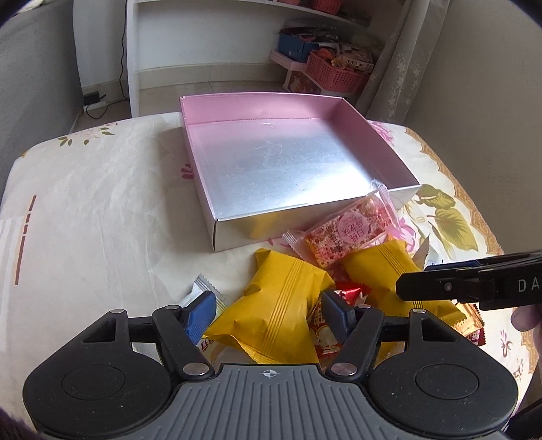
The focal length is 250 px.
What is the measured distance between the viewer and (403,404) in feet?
0.139

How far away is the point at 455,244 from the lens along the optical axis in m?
0.301

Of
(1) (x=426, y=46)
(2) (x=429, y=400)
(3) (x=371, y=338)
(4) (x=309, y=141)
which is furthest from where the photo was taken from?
(1) (x=426, y=46)

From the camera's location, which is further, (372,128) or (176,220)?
(372,128)

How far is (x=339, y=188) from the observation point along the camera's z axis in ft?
0.969

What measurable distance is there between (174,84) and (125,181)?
0.998 metres

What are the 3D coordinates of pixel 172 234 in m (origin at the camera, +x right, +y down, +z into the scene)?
(-0.089, 0.000, 0.217)

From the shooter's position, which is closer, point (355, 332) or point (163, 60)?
point (355, 332)

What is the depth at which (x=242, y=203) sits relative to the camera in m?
0.251

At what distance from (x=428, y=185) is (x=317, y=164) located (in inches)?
8.34

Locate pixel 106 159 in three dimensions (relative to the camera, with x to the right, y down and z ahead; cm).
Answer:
(-19.5, -8.9, 24.3)

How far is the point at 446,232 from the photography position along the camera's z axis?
1.021ft

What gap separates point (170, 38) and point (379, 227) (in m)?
1.104

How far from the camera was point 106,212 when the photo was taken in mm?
210

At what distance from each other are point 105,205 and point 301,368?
24.1 centimetres

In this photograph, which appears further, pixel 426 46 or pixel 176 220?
pixel 426 46

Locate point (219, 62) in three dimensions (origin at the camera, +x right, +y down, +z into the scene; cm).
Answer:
(-23.9, -80.0, 96.2)

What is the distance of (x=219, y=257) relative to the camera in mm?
217

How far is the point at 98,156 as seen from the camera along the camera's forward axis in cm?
24.2

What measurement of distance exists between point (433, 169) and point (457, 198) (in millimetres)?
72

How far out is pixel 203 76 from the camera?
0.982 m

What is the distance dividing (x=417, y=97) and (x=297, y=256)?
1.012 metres

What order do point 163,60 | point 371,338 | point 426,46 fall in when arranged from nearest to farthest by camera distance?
1. point 371,338
2. point 426,46
3. point 163,60
